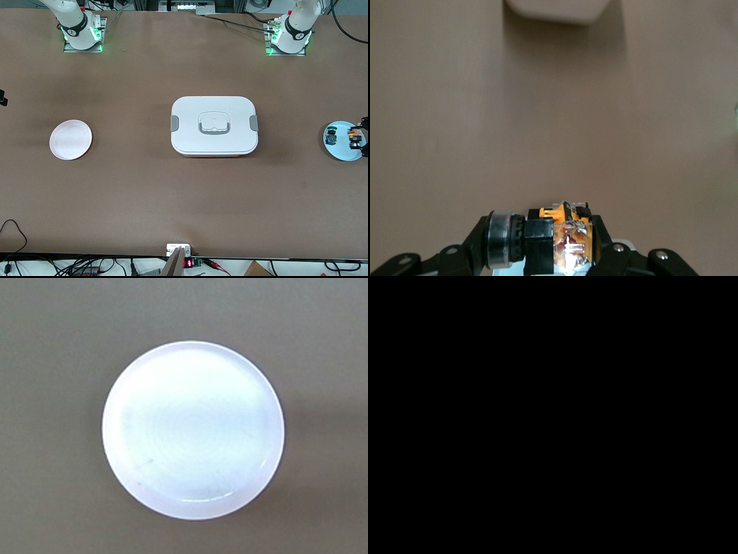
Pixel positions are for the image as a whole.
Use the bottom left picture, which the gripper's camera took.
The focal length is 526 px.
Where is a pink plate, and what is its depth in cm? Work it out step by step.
Location: (195, 430)
Edge pixels: (102, 431), (284, 431)
Size in pixels = 284 - 102 = 182 px
Real size ≈ 18.6 cm
Distance from the camera = focal length · real size / size in pixels = 526 · 18.6 / 182 = 53.8 cm
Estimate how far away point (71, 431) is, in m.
0.55
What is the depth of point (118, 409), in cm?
53.6
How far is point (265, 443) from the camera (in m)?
0.54
